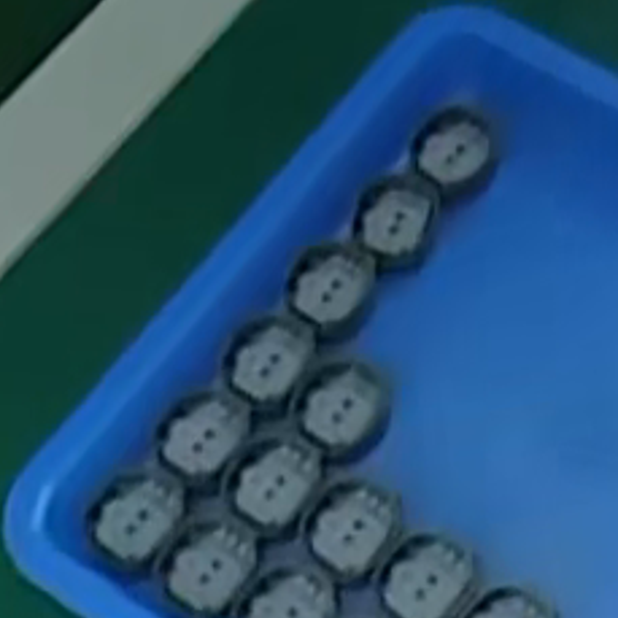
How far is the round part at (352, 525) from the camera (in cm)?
41.8
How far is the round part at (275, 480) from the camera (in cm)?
42.4
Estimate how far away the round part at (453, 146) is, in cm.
46.4
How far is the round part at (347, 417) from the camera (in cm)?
43.5
